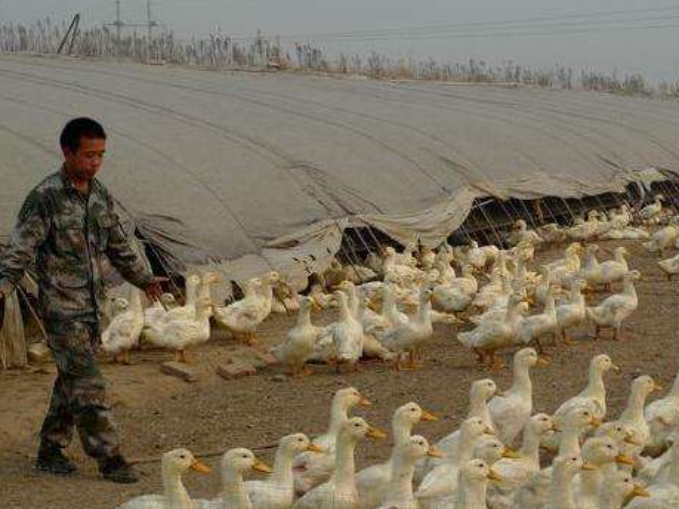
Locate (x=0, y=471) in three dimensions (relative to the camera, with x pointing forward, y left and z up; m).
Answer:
(7.61, 2.07, -1.32)

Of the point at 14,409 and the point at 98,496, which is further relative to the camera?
the point at 14,409

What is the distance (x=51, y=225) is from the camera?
23.0ft

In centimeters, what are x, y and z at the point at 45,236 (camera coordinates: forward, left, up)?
(699, 165, 10)

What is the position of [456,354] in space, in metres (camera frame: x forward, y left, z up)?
(10.93, -1.03, -0.88)

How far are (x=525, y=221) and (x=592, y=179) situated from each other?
258 centimetres

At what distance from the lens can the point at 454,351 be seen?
11.1 metres

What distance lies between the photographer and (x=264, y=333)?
11918 millimetres

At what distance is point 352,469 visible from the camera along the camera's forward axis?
19.8ft

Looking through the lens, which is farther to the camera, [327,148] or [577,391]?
[327,148]

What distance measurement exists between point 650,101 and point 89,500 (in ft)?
95.3

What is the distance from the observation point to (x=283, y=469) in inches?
244

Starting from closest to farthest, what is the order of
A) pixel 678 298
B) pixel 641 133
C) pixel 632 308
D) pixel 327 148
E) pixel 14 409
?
pixel 14 409 → pixel 632 308 → pixel 678 298 → pixel 327 148 → pixel 641 133

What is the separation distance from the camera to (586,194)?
20.8 m

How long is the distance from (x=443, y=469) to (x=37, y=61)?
1374cm

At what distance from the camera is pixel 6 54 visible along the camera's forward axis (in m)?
18.7

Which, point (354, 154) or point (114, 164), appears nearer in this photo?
point (114, 164)

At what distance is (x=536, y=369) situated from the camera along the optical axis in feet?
33.1

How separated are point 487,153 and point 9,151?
9.46 m

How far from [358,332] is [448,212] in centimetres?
665

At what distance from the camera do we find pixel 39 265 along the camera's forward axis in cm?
711

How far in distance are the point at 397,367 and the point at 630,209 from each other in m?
13.2

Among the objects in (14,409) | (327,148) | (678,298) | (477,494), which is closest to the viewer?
(477,494)
